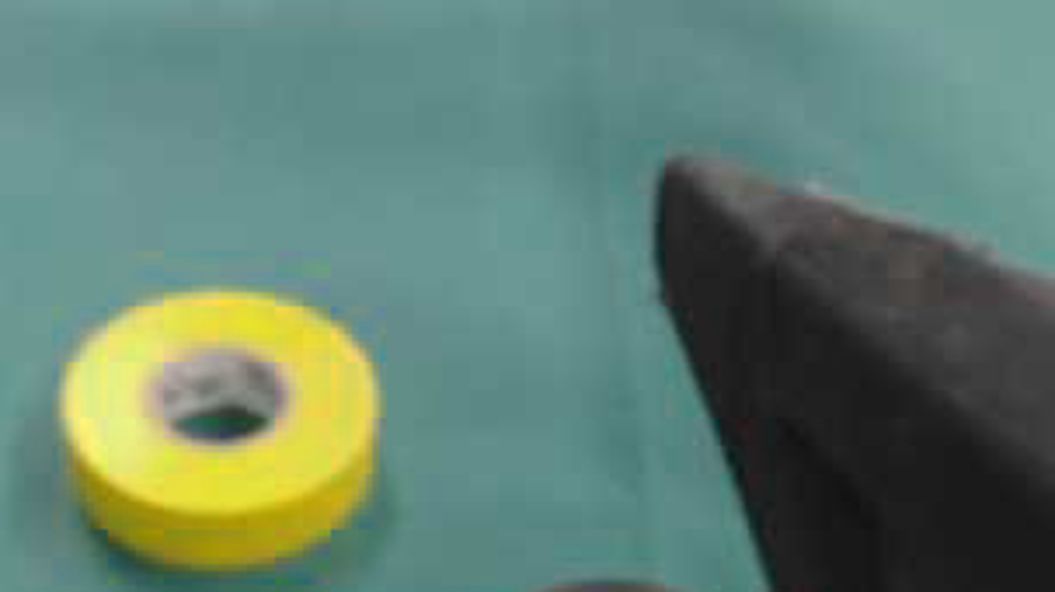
Set the gripper width for the yellow tape roll: how wide is it?
a: 7.1 centimetres
b: 10.1 centimetres
a
Report the depth value at the yellow tape roll.
a: 80.7 centimetres
b: 54.5 centimetres
b
